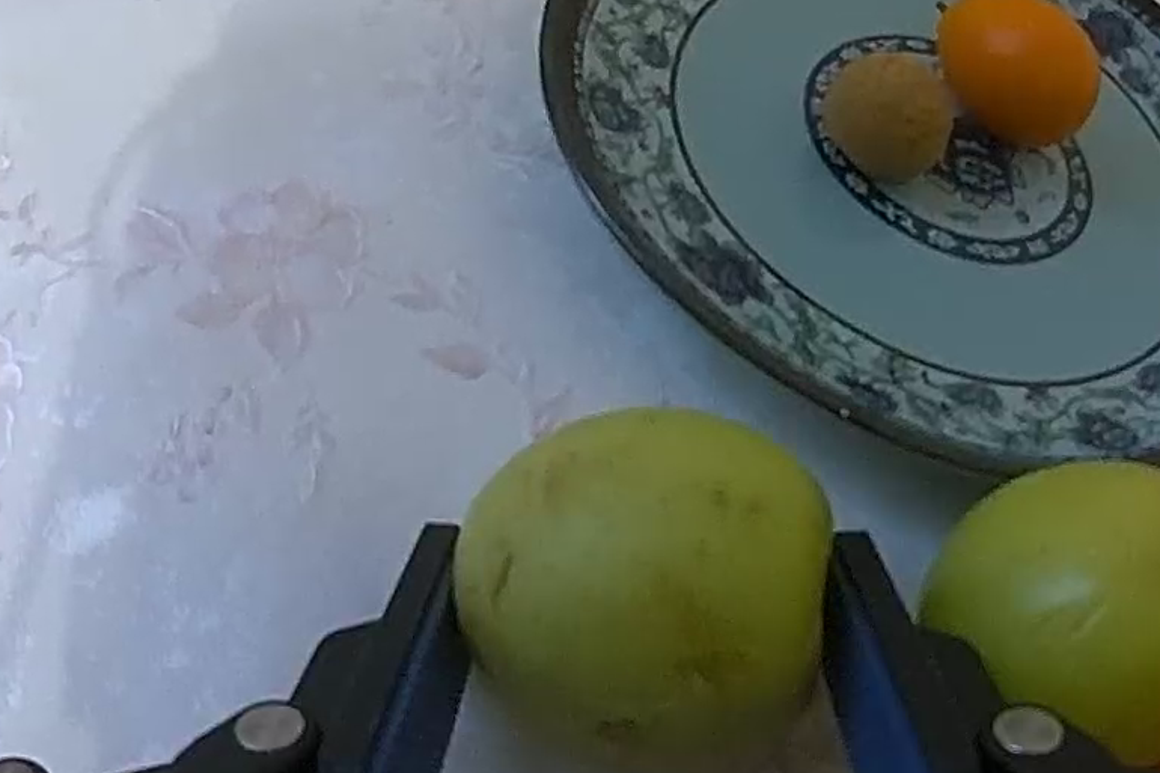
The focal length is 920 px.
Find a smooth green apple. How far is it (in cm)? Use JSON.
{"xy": [644, 594], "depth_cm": 9.1}
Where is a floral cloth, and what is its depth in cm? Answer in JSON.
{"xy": [76, 222], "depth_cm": 14.9}
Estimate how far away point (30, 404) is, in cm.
12.9
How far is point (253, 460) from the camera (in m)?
0.131
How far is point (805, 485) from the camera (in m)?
0.105
